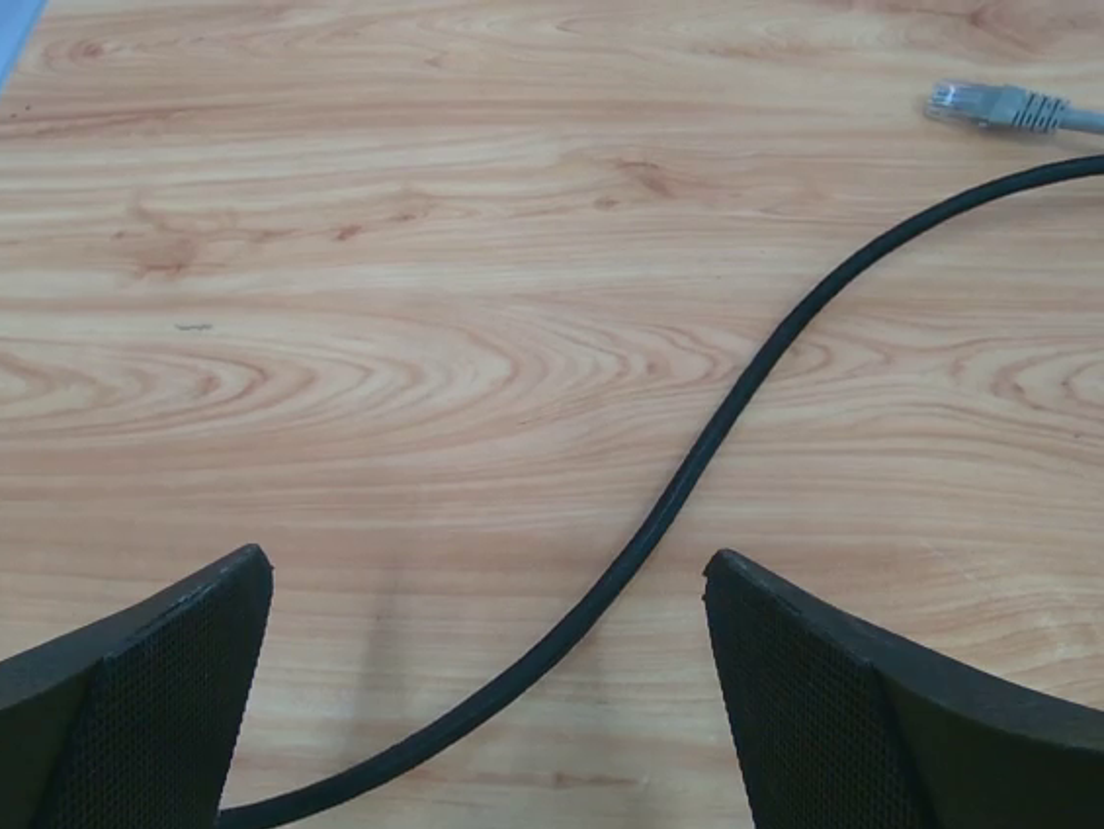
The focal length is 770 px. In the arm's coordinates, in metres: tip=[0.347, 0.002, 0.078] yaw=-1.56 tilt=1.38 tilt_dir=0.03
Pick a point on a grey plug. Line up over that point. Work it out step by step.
Grey plug: at (997, 104)
Where the gripper would land: (512, 666)
Error right in the image ≈ 0.178 m
Error up in the image ≈ 0.195 m
Image right, in the arm's axes = (cos(yaw), sin(yaw)) = (cos(-1.56), sin(-1.56)) = (0.011, -1.000)
Image up, in the arm's axes = (-sin(yaw), cos(yaw)) = (1.000, 0.011)
Move = error right × image right + error up × image up = 0.178 × (0.011, -1.000) + 0.195 × (1.000, 0.011) = (0.197, -0.176) m
New position = tip + move = (0.347, 0.002) + (0.197, -0.176) = (0.544, -0.174) m
Length of the move = √(0.197² + (-0.176)²) = 0.264 m
Already lined up (within 0.02 m)? 0.264 ≥ 0.02, so no
